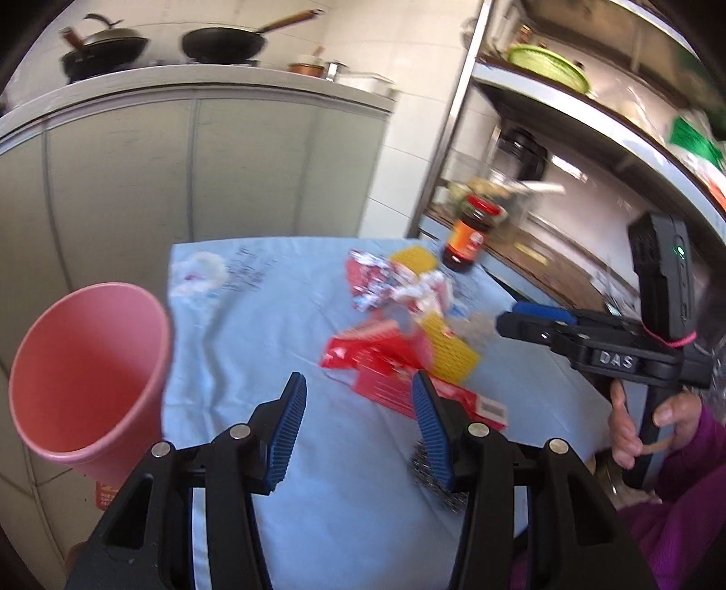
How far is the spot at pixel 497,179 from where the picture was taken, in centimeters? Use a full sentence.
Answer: Looking through the camera, the spot at pixel 497,179 is about 49.2 cm away.
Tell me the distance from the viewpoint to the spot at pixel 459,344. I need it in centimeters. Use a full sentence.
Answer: The camera is separated from the spot at pixel 459,344 by 29.2 cm.
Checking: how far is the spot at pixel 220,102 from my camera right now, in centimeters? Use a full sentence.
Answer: Looking through the camera, the spot at pixel 220,102 is about 49.5 cm away.
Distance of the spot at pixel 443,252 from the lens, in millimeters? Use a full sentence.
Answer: Along the camera's viewing axis, the spot at pixel 443,252 is 484 mm out.
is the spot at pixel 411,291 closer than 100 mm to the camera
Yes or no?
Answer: No.
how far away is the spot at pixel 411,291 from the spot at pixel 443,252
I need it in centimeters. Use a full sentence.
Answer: A string stretched from the spot at pixel 443,252 to the spot at pixel 411,291 would measure 23.0 cm.
